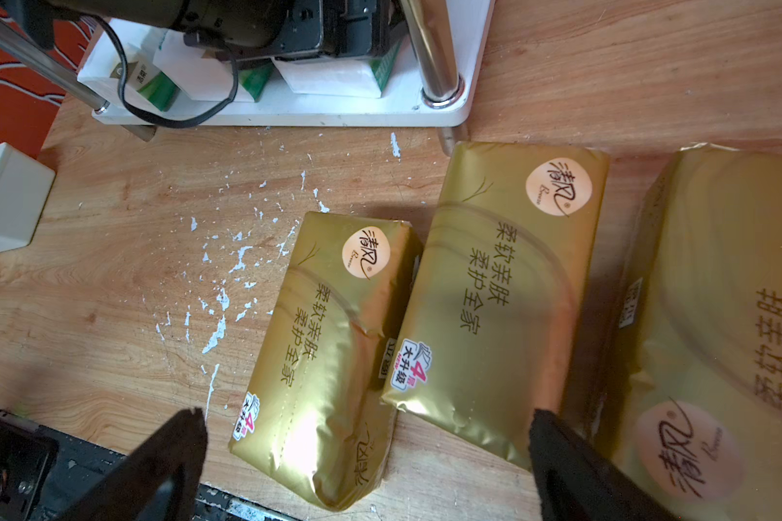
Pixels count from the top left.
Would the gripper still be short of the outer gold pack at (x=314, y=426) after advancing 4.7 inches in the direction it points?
no

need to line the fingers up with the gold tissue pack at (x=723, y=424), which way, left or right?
Aligning the TCP with the gold tissue pack at (x=723, y=424) requires a shift to the right.

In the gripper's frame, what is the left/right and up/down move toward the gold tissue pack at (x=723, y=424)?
In the gripper's own frame, pointing the fingers straight at the gold tissue pack at (x=723, y=424) calls for a shift of 13.1 centimeters to the right and 2.3 centimeters down.

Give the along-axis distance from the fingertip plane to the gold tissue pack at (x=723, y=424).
Counting only the direction the gripper points, the gold tissue pack at (x=723, y=424) is ahead of the jaw tips by 2.0 centimeters.

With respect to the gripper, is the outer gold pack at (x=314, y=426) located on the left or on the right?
Relative to the gripper, the outer gold pack at (x=314, y=426) is on the left.

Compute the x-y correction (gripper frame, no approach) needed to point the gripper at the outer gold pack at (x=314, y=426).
In the gripper frame, pointing the fingers straight at the outer gold pack at (x=314, y=426) calls for a shift of 3.2 centimeters to the left and 7.6 centimeters down.

